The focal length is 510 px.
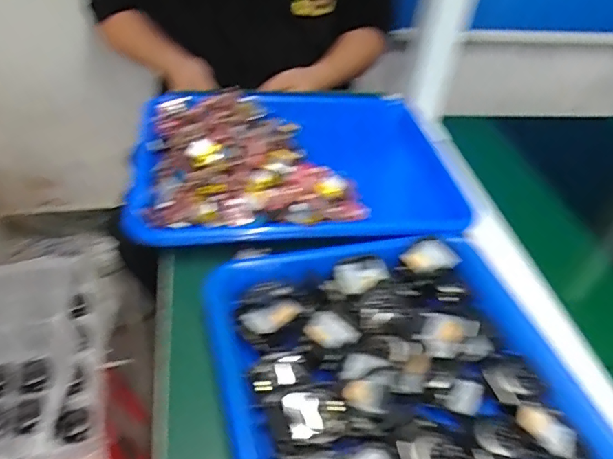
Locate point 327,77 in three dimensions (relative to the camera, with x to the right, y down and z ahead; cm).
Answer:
(3.7, -26.4, 87.8)

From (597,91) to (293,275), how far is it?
4.042 ft

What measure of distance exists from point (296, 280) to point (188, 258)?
0.318 ft

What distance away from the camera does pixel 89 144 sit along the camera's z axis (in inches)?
50.75

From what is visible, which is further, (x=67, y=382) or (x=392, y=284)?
(x=67, y=382)

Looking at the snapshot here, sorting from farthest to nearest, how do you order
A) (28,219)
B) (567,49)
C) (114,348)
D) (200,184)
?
(28,219)
(567,49)
(114,348)
(200,184)

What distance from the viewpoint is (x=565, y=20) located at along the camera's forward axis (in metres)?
1.105

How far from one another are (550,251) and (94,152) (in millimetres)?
1090

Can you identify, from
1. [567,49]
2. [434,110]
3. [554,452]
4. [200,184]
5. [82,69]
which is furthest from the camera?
[567,49]

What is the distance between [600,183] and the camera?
0.815m

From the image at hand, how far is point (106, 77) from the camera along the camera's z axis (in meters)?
1.114

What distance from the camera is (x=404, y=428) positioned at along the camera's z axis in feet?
1.104

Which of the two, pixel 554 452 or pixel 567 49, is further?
pixel 567 49

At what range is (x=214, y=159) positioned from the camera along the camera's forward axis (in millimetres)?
498

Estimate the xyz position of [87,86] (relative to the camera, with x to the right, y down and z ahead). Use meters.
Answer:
(-0.499, -0.326, 1.152)

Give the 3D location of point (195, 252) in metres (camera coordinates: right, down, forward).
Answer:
(-0.097, 0.020, 0.443)

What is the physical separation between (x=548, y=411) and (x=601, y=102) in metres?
1.237

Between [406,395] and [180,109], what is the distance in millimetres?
391

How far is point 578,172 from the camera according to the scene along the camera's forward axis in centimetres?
80.1

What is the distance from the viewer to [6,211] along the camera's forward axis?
132.7 cm

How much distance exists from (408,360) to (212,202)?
22.6 centimetres

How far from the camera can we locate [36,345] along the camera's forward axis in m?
0.686

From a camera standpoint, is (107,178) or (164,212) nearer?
(164,212)
